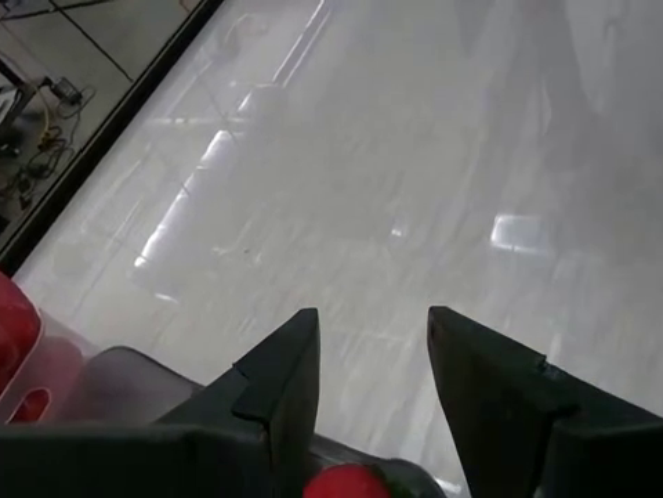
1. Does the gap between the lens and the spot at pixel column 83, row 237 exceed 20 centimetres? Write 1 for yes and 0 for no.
1
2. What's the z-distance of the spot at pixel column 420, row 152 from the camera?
13.7 inches.
